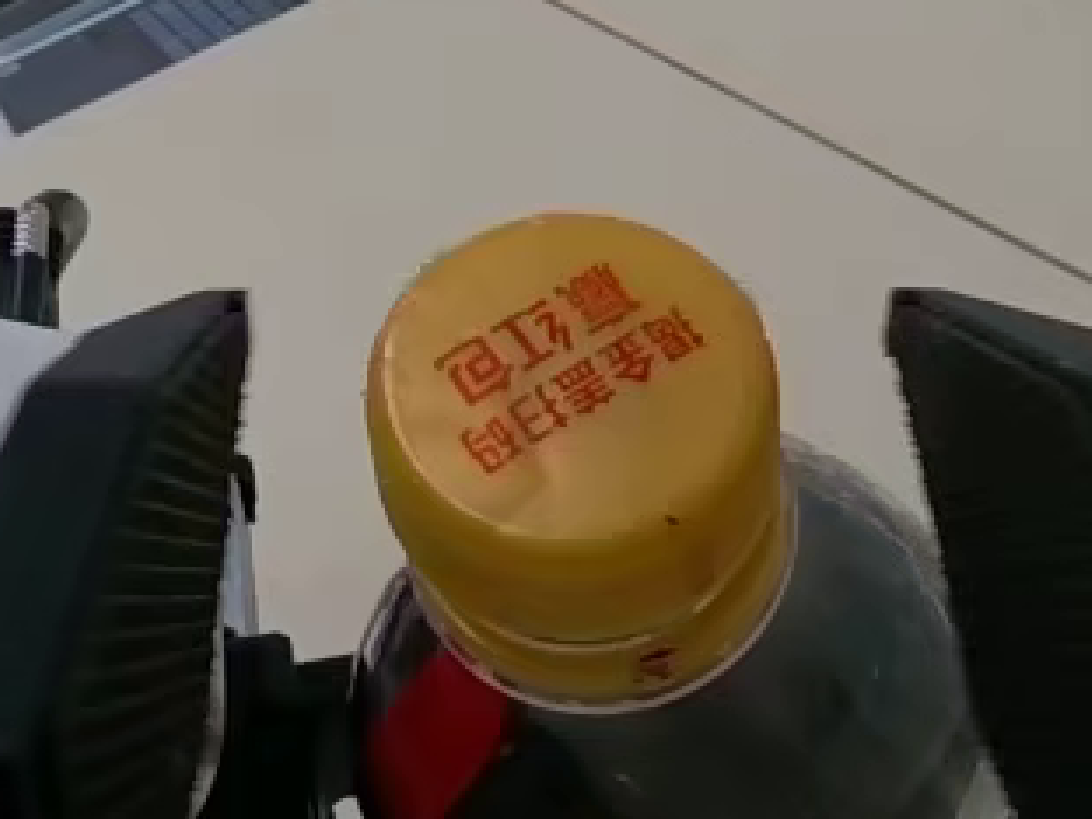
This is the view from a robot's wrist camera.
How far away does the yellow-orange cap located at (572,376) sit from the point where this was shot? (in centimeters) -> Its depth is about 9.2 centimeters.
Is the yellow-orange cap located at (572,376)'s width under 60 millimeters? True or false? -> true
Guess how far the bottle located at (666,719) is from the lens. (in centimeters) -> About 10.9 centimeters from the camera.
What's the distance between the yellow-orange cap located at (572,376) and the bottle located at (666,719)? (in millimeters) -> Around 36 millimeters.
